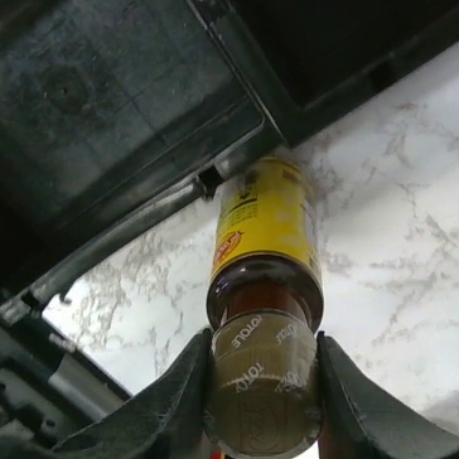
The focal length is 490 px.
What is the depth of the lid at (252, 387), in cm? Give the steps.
Physical span ~ 2.6 cm
Endpoints: (209, 387), (317, 387)
Apparent span = 317 - 209 = 108 px
Depth = focal length * physical span / apparent span = 490 * 2.6 / 108 = 11.8 cm
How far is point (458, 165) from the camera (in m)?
0.241
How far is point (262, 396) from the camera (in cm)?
11.5
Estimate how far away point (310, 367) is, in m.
0.125
